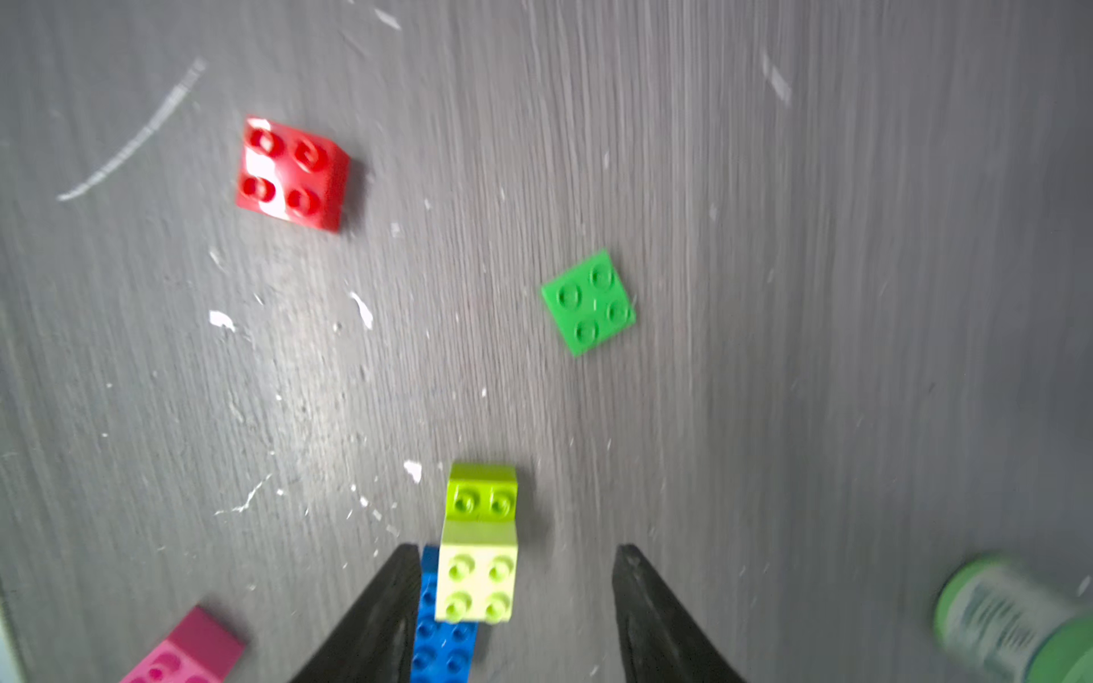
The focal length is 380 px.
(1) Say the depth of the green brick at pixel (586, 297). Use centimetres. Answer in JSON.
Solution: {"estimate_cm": 16.2}
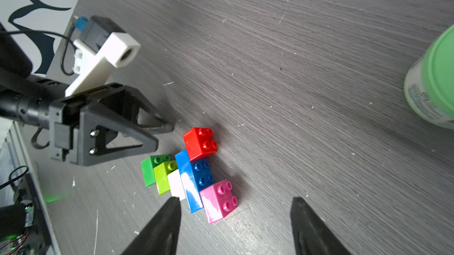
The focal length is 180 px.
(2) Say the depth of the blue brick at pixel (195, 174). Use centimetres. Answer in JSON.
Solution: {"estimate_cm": 20.9}
